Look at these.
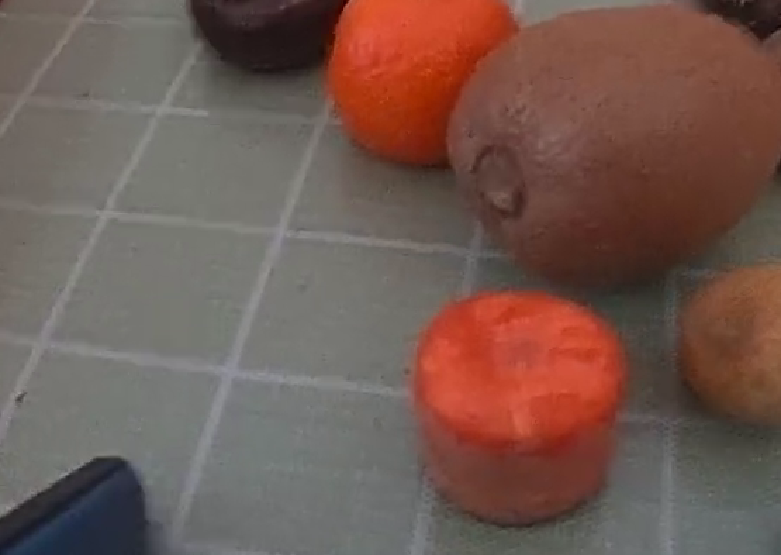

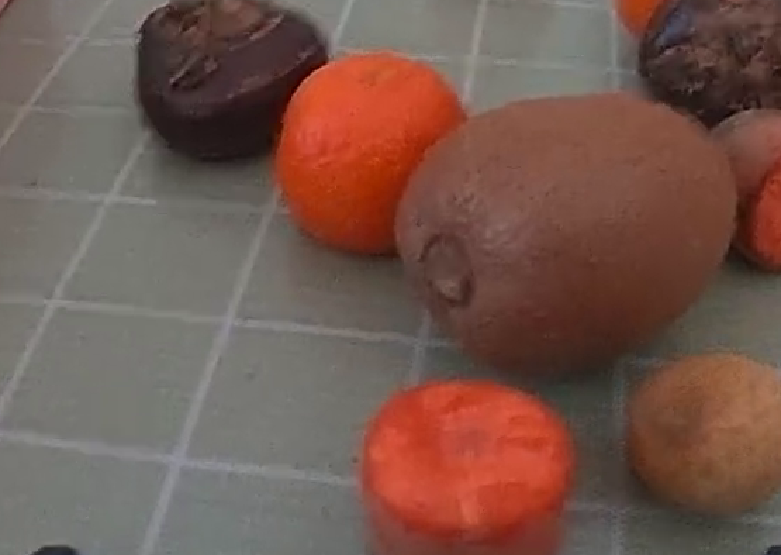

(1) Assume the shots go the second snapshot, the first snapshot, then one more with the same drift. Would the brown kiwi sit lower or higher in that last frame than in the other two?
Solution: Higher
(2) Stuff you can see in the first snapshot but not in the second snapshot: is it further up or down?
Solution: Down
